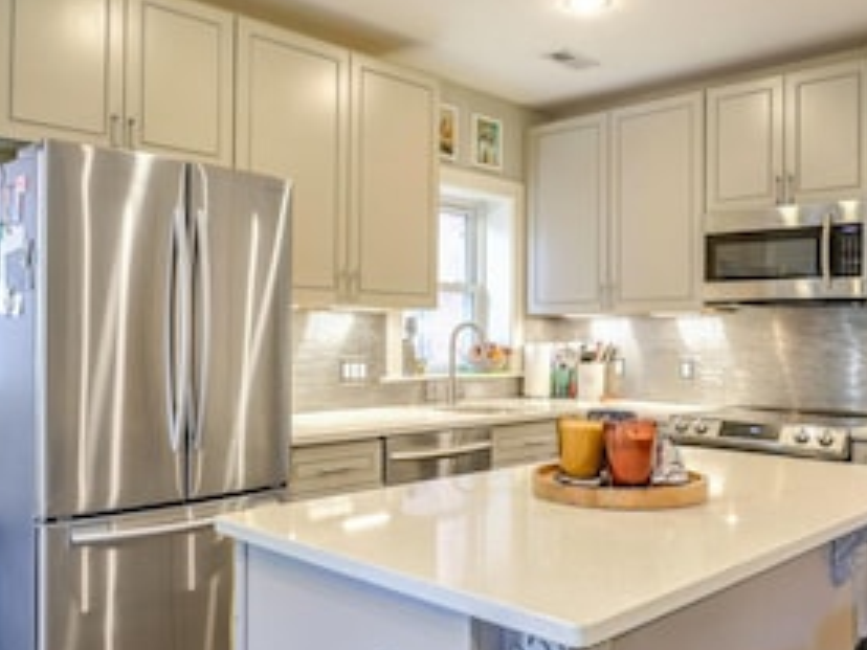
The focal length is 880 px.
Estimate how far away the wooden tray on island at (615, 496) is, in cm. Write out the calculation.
Opposite edges: (531, 484), (708, 495)
True span ≈ 36.3 cm
Span in pixels = √((708 − 531)² + (495 − 484)²) = 177 px
Distance from the camera = focal length × true span / span in pixels = 880 × 36.3 / 177 = 180.5 cm
